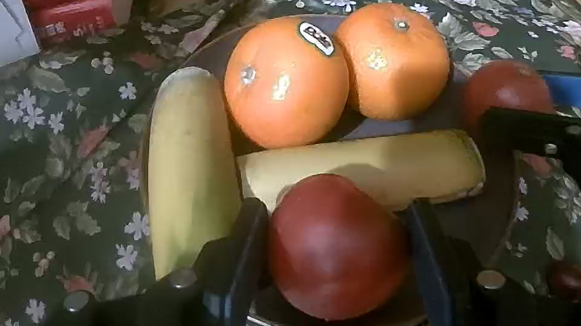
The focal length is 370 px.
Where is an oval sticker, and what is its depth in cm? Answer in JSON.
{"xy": [316, 37], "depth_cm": 16.1}
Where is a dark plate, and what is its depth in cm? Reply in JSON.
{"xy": [479, 220], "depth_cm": 16.9}
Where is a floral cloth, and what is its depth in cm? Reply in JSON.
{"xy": [33, 133], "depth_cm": 16.9}
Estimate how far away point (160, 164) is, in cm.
13.1
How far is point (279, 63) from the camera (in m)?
0.155
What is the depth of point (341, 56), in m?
0.166
